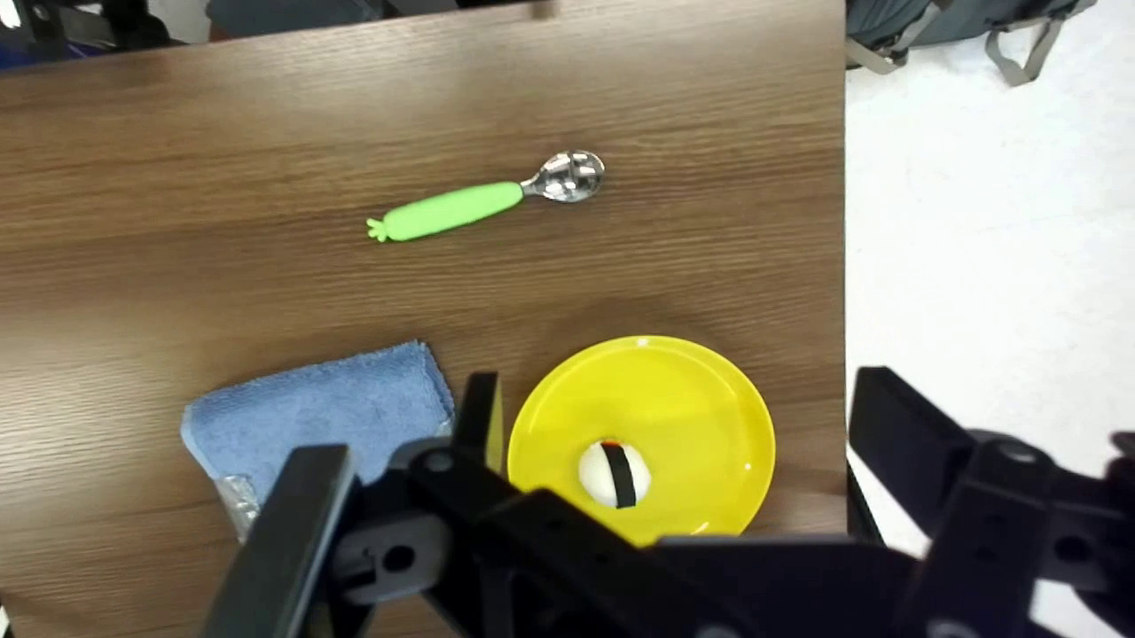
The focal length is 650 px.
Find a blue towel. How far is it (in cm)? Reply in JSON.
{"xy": [368, 401], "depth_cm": 42.3}
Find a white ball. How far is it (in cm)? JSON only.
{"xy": [613, 466], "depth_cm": 45.4}
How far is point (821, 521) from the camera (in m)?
0.488
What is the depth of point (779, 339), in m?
0.448
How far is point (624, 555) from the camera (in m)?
0.084
